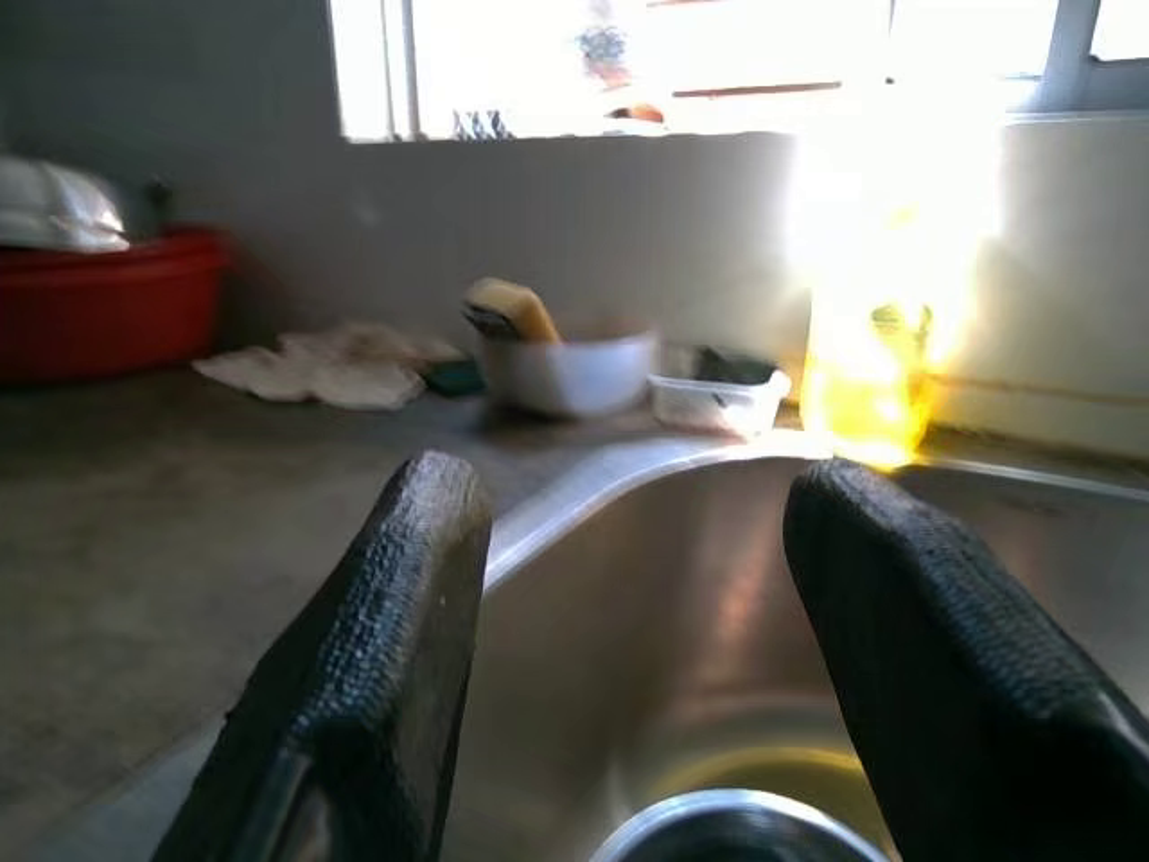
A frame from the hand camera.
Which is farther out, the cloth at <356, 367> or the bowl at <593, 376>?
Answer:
The cloth.
